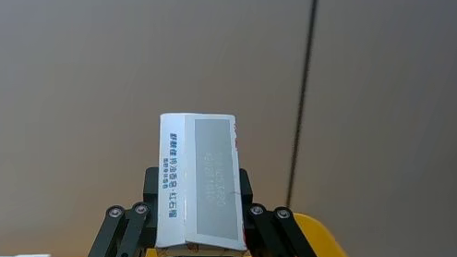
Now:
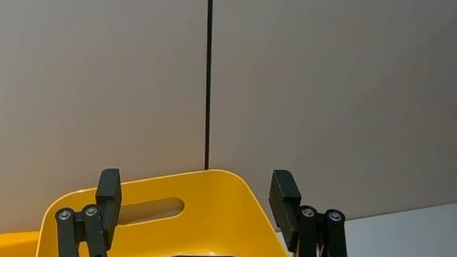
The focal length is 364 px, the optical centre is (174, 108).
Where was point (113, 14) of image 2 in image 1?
[221, 67]
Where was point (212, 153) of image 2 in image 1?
[295, 198]
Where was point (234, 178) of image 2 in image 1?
[315, 224]
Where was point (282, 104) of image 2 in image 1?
[366, 154]
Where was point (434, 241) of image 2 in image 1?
out of view
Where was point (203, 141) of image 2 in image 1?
[287, 186]
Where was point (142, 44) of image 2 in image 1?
[243, 94]
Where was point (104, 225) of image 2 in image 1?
on the gripper
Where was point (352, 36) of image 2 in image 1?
[439, 94]
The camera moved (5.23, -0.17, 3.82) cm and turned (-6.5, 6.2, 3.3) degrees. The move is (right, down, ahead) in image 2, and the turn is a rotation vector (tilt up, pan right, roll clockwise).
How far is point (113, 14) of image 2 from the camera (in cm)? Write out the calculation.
In image 1: (221, 67)
Lens distortion: small
Corrected for the turn = (221, 67) rotated by (6.5, -6.2, -3.3) degrees = (178, 23)
Disparity in x = 178 − 113 = 65 px
Pixels from centre = 178 − 174 = 4 px
Depth = (focal length × move right − pixels from centre × move ahead) / disparity = (364 × 5.23 − 4 × 3.82) / 65 = (1903.72 − 15.28) / 65 = 1888.44 / 65 = 29.1 cm
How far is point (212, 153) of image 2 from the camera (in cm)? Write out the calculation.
In image 1: (295, 198)
Lens distortion: small
Corrected for the turn = (295, 198) rotated by (6.5, -6.2, -3.3) degrees = (254, 148)
Disparity in x = 254 − 212 = 42 px
Pixels from centre = 254 − 174 = 80 px
Depth = (focal length × move right − pixels from centre × move ahead) / disparity = (364 × 5.23 − 80 × 3.82) / 42 = (1903.72 − 305.6) / 42 = 1598.12 / 42 = 38.1 cm
